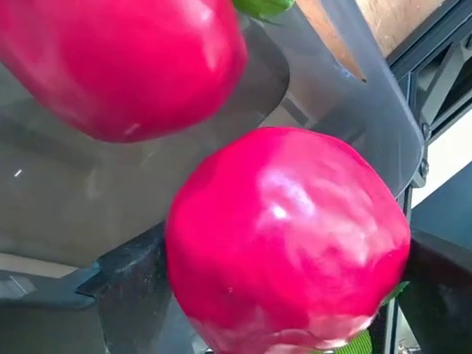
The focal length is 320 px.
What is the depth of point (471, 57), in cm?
18.7
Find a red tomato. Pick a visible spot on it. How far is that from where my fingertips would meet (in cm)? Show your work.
Where the fingertips would meet: at (285, 233), depth: about 10.9 cm
Red tomato: at (129, 64), depth: about 6.5 cm
Ahead = object depth - fingertip depth = 6.5 - 10.9 = -4.4 cm
Right of the fingertips: about -3.6 cm
Down from the fingertips: about -4.2 cm
Total distance = sqrt(ahead^2 + right^2 + down^2) = sqrt((-4.4)^2 + (-3.6)^2 + (-4.2)^2) = 7.1 cm
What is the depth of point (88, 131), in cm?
8.1
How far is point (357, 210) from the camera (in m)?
0.079
